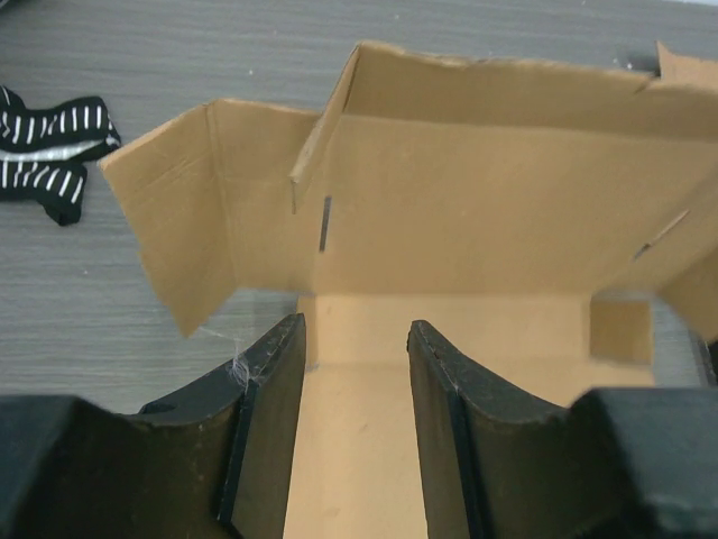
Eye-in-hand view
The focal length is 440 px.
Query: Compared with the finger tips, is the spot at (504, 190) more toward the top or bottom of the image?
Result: Top.
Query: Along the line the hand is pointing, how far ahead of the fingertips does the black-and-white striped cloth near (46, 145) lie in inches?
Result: Roughly 8.7 inches.
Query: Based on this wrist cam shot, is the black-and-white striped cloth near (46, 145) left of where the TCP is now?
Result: Yes
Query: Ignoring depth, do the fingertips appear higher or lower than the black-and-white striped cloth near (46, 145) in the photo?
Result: Lower.
